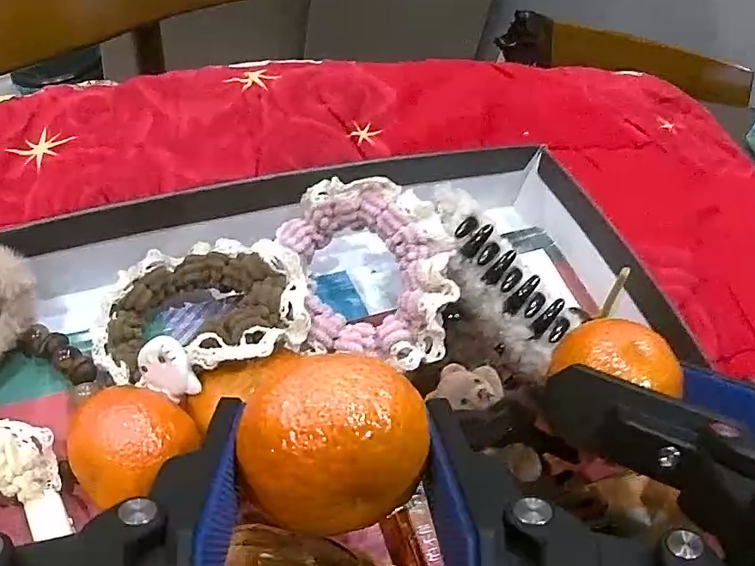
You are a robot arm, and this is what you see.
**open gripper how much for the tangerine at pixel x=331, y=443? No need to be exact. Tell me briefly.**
Roughly 38 mm.

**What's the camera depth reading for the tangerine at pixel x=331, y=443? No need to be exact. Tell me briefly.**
Looks like 93 mm.

